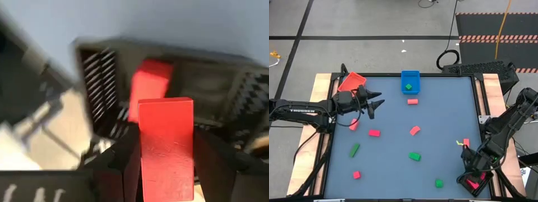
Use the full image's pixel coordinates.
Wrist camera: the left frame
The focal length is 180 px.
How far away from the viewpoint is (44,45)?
0.228 m

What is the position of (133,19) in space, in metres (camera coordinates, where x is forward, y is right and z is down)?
(0.173, -0.001, -0.077)

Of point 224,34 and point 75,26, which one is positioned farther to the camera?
point 75,26

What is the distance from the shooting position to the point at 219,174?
67 millimetres

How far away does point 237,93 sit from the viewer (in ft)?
0.575

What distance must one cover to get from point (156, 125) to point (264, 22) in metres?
0.129

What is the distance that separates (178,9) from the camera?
154mm

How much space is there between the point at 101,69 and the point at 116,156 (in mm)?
123

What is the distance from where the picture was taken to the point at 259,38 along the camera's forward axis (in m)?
0.146

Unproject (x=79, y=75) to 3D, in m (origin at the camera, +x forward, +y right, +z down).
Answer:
(0.158, -0.046, -0.022)

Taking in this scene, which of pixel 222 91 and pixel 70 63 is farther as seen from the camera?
pixel 70 63

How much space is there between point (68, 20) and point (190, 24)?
12.7cm

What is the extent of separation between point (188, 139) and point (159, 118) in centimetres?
1.9

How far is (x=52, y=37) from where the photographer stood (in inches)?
8.56

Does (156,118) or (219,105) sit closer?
(156,118)

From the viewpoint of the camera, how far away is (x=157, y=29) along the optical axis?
0.171 m

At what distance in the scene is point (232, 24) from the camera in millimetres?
147
